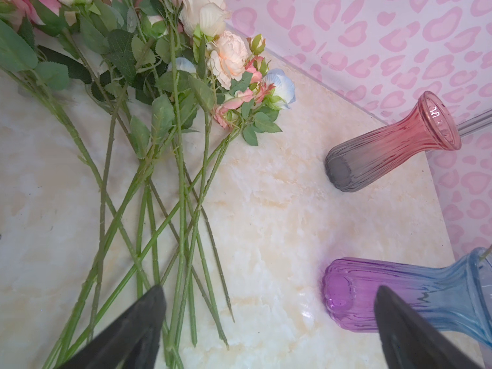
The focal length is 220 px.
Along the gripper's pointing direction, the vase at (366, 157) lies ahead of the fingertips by 31.9 cm.
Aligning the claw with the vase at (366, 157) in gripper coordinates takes 19.1 cm right and 7.3 cm down.
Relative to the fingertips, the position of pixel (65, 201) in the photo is higher.
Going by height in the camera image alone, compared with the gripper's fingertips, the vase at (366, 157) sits higher.
